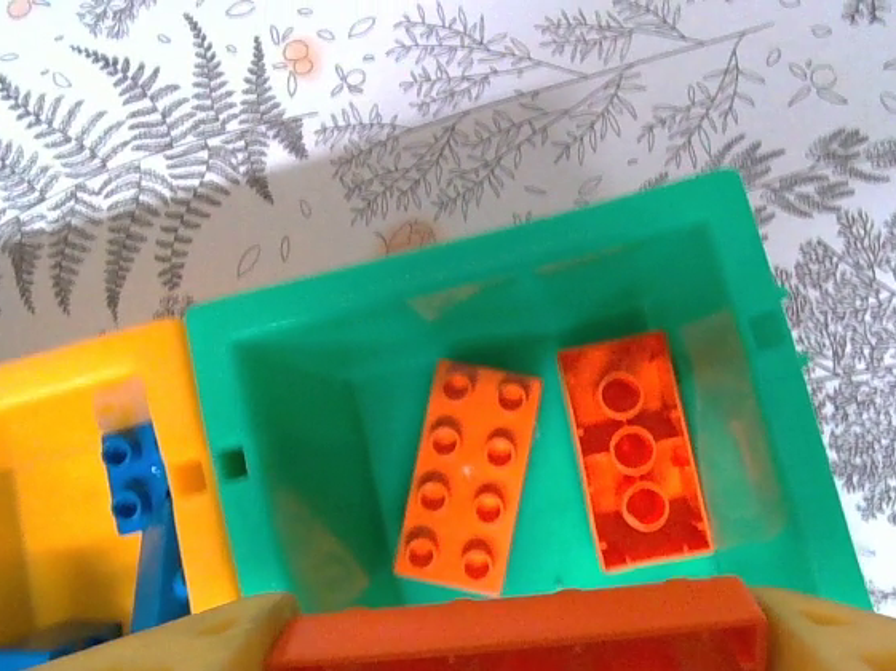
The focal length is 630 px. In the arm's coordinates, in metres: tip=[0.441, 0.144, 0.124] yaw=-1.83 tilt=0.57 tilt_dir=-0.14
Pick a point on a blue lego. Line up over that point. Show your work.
Blue lego: pixel (67, 638)
Spot straight below the gripper: (518, 620)
Gap right in the picture: about -0.141 m
Gap up in the picture: about -0.025 m
Picture right, in the arm's axes = (cos(yaw), sin(yaw)) = (cos(-1.83), sin(-1.83)) = (-0.256, -0.967)
Picture up, in the arm's axes = (-sin(yaw), cos(yaw)) = (0.967, -0.256)
Move = gap right * picture right + gap up * picture up = -0.141 * (-0.256, -0.967) + (-0.025) * (0.967, -0.256) = (0.012, 0.143) m
Goal = tip + move = (0.441, 0.144) + (0.012, 0.143) = (0.453, 0.287) m
Length of the move = sqrt(0.012^2 + 0.143^2) = 0.144 m
Lined up already (within 0.02 m)? 0.144 >= 0.02, so no
